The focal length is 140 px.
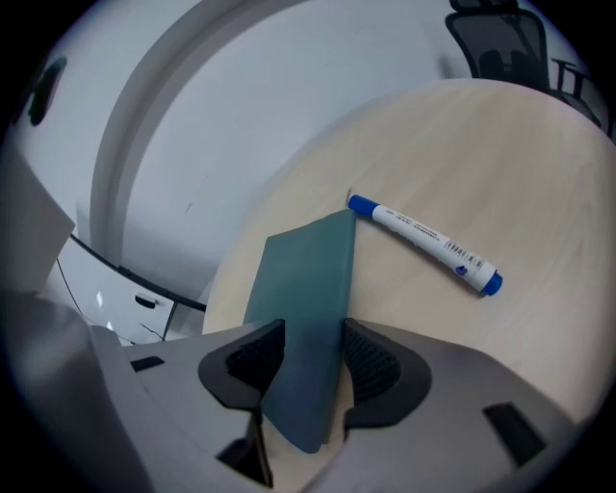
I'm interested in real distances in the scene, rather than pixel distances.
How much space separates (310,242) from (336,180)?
14.1cm

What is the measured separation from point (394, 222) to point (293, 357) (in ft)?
0.50

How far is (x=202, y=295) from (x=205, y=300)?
0.270 feet

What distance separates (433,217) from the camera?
0.10 meters

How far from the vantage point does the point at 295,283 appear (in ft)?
0.48

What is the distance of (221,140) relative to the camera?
1.618 ft

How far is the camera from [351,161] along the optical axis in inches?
9.29

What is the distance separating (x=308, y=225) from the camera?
0.574 ft

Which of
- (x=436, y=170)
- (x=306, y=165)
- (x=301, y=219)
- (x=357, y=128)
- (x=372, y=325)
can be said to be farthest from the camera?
(x=306, y=165)

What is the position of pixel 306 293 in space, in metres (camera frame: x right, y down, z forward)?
(-0.003, 0.045, 0.135)

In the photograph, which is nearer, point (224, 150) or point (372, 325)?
point (372, 325)

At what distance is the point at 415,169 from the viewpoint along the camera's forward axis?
0.445 feet

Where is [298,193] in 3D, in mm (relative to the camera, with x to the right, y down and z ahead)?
(-23, -118, 314)

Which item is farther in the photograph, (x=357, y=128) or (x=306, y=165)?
(x=306, y=165)

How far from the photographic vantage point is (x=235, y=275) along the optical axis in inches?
13.05

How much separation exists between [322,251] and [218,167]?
70.1 cm

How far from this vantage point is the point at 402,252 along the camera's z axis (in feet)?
0.35

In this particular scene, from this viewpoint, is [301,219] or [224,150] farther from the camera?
[224,150]

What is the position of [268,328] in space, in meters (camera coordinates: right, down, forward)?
(-0.028, 0.057, 0.091)

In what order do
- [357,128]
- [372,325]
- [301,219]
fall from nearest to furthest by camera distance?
1. [372,325]
2. [301,219]
3. [357,128]

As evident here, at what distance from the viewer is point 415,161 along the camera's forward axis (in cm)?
14.1

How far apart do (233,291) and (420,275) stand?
336 mm

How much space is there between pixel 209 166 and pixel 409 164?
0.75 meters
